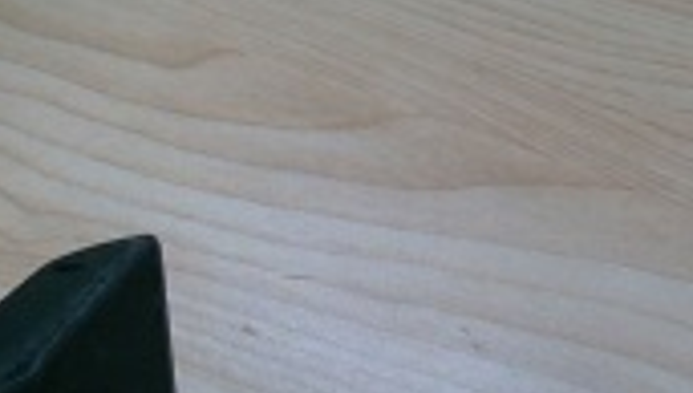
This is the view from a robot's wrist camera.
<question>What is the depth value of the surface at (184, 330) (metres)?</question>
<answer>0.19 m.</answer>
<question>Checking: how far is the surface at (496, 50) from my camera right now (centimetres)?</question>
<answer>24 cm.</answer>
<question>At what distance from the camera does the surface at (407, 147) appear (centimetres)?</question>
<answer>22 cm.</answer>
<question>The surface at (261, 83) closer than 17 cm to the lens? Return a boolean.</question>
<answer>False</answer>
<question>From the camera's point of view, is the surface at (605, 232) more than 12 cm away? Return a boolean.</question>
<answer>True</answer>
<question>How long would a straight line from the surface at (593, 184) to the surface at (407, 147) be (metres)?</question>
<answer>0.05 m.</answer>
